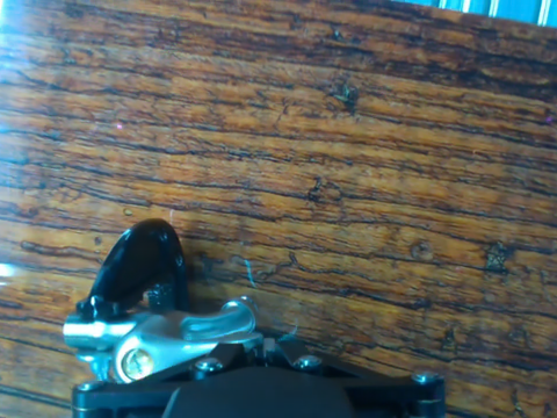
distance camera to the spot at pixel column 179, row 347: 0.261 metres
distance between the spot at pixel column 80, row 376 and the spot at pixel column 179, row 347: 0.213 metres
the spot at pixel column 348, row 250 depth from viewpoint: 0.424 metres
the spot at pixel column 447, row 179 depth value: 0.420 metres
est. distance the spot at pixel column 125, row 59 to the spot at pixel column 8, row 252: 0.180 metres
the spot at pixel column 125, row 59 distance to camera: 0.406 metres
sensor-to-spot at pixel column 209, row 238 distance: 0.421 metres
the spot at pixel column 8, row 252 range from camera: 0.418 metres
